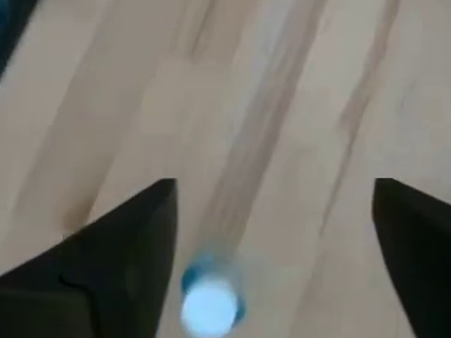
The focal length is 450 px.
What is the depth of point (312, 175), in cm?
28.7
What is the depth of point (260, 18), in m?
0.305
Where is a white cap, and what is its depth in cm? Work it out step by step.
Pixel: (209, 310)
Edges: (187, 331), (233, 286)
Size in the image = √((233 − 187)² + (331 − 286)²) = 64 px
Physical size ≈ 2.6 cm
Distance = focal length × physical size ÷ size in the image = 450 × 2.6 ÷ 64 = 18.3 cm
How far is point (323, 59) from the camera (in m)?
0.300
